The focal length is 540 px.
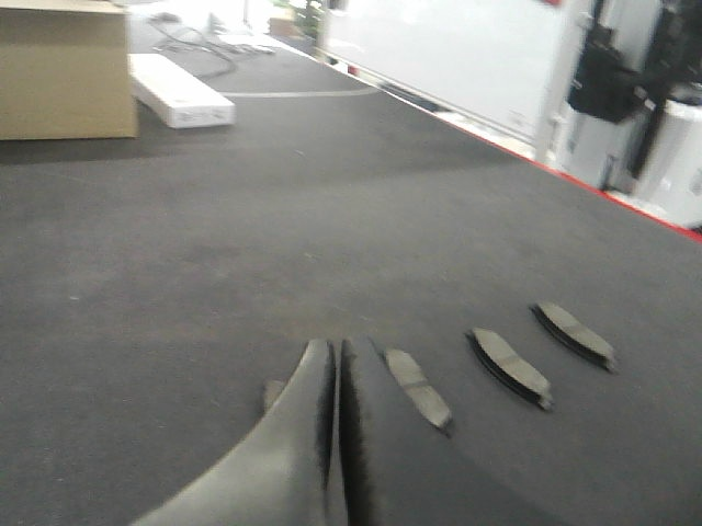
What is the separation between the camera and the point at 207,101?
1.196 m

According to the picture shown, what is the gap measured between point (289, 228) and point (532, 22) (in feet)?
2.566

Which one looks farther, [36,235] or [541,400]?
[36,235]

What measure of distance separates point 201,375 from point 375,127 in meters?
0.920

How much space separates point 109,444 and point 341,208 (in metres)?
0.517

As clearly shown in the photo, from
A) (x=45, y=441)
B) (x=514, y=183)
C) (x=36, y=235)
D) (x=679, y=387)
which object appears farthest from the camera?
(x=514, y=183)

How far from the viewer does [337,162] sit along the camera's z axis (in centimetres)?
105.6

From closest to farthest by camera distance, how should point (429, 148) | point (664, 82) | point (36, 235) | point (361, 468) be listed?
1. point (361, 468)
2. point (36, 235)
3. point (429, 148)
4. point (664, 82)

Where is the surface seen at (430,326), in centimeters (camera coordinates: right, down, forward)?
(10.3, 9.6, 59.7)

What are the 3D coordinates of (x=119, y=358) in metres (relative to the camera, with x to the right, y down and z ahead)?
(-0.204, 0.112, 0.509)

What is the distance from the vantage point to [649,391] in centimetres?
53.6

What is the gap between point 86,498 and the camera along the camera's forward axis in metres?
0.383

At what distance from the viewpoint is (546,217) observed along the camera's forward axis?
89.8 cm

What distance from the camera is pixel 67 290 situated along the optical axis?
1.964 feet

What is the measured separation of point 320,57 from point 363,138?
1.117 metres

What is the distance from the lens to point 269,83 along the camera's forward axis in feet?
5.399

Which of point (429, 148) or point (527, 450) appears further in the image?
point (429, 148)

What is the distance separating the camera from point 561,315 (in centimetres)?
61.6

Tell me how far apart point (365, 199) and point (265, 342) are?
41.1 cm

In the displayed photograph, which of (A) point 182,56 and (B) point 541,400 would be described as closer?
(B) point 541,400

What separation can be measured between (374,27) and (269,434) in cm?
187.3

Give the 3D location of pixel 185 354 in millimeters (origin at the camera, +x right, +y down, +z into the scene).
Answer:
(-146, 111, 522)

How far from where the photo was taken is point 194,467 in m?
0.412
